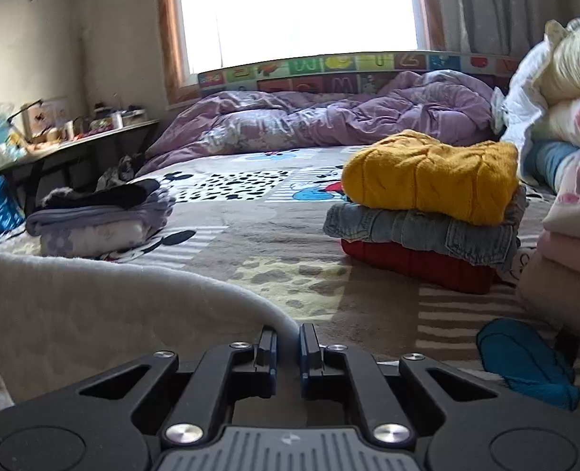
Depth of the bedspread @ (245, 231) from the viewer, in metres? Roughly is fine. 0.54 metres from the camera.
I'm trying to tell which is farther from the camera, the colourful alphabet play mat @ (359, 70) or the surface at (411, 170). Probably the colourful alphabet play mat @ (359, 70).
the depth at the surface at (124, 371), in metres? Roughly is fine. The camera is 0.08 metres from the surface at (124, 371).
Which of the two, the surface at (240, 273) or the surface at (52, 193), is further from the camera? It's the surface at (52, 193).
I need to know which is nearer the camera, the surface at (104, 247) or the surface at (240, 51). That's the surface at (104, 247).
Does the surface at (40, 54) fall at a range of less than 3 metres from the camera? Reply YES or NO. YES.
